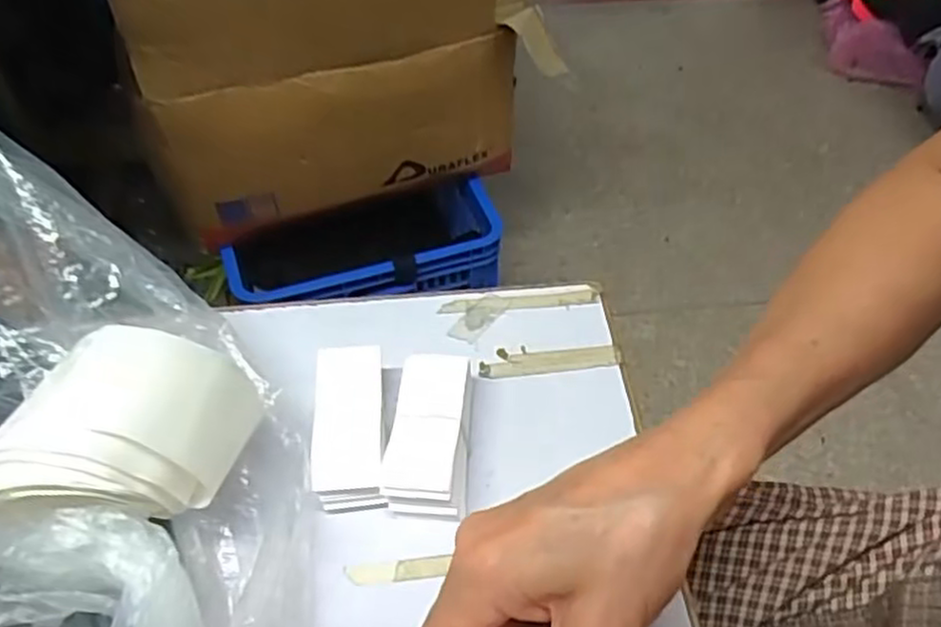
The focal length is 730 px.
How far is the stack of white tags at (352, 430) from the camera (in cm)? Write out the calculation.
Opposite edges: (345, 347), (348, 512)
True size ≈ 7.8 cm
Apparent size = √((348 − 345)² + (512 − 347)²) = 165 px
Distance from the camera = focal length × true size / apparent size = 730 × 7.8 / 165 = 34.5 cm
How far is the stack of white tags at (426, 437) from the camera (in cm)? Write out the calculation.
Opposite edges: (429, 354), (421, 515)
True size ≈ 7.6 cm
Apparent size = √((429 − 421)² + (515 − 354)²) = 161 px
Distance from the camera = focal length × true size / apparent size = 730 × 7.6 / 161 = 34.5 cm
